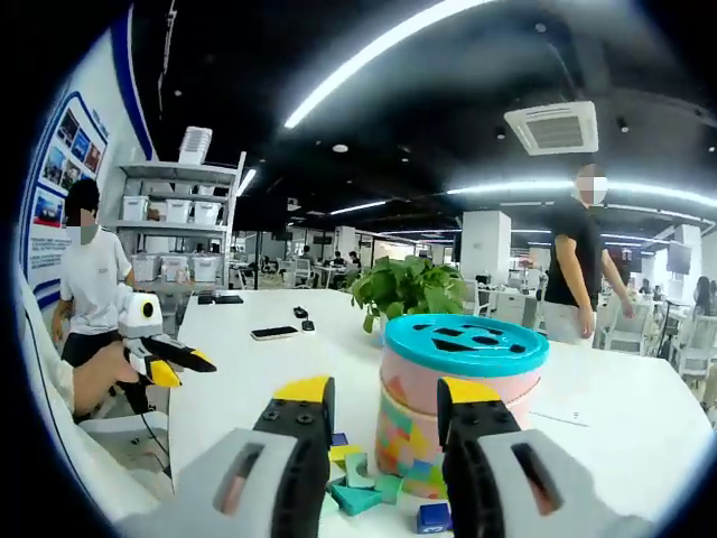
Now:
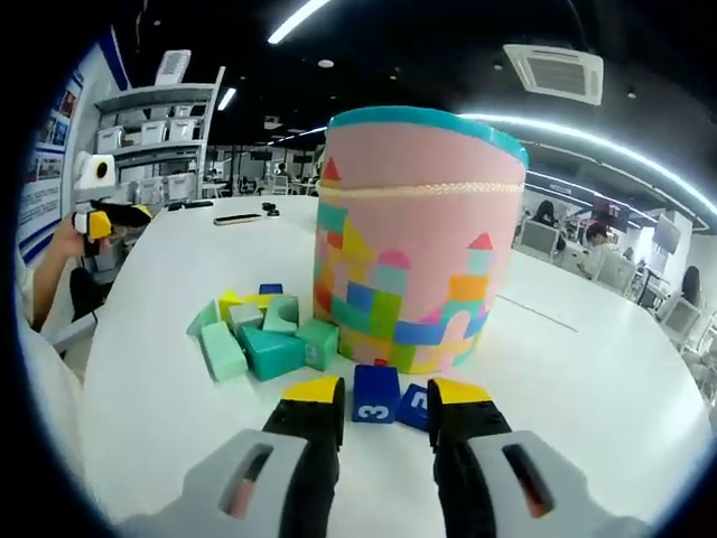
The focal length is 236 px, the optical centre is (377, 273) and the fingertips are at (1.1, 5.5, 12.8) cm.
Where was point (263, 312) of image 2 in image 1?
[343, 468]
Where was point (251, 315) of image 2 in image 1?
[336, 473]
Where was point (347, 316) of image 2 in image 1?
[409, 471]
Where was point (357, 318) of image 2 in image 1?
[418, 473]
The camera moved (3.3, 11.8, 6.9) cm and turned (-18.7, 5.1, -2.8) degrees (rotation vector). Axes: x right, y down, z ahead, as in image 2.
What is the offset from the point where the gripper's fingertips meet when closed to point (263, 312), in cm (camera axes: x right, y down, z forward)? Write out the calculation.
Same point in image 1: (343, 468)
Lens distortion: significant, but it mostly cancels in the depth
With the camera's turn undone = (343, 468) rotated by (18.7, -5.1, 2.8) degrees = (323, 363)
Parallax in x = 323 − 263 = 60 px
Pixels from centre = 323 − 377 = -54 px
Depth = (focal length × move right − pixels from centre × move ahead) ÷ parallax = (236 × 3.3 − (-54) × 6.9) ÷ 60 = (778.8 − (-372.6)) ÷ 60 = 1151.4 ÷ 60 = 19.2 cm
Right of the camera ≈ -10.2 cm
Down from the camera ≈ 3.5 cm
From the fingertips = (right, down, depth) − fingertips = (-10.2, 3.5, 19.2) − (1.1, 5.5, 12.8) = (-11.3, -2.0, 6.4) cm
If I closed now, would that point be between the fingertips? no
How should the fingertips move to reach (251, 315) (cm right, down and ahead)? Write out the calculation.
Same point in image 1: (336, 473)
Lens distortion: significant, but it mostly cancels in the depth
With the camera's turn undone = (336, 473) rotated by (18.7, -5.1, 2.8) degrees = (317, 366)
Parallax in x = 317 − 251 = 66 px
Pixels from centre = 317 − 377 = -60 px
Depth = (focal length × move right − pixels from centre × move ahead) ÷ parallax = (236 × 3.3 − (-60) × 6.9) ÷ 66 = (778.8 − (-414)) ÷ 66 = 1192.8 ÷ 66 = 18.1 cm
Right of the camera ≈ -10.9 cm
Down from the camera ≈ 3.6 cm
From the fingertips = (right, down, depth) − fingertips = (-10.9, 3.6, 18.1) − (1.1, 5.5, 12.8) = (-12.0, -1.9, 5.3) cm
If I closed now, would that point be between the fingertips? no
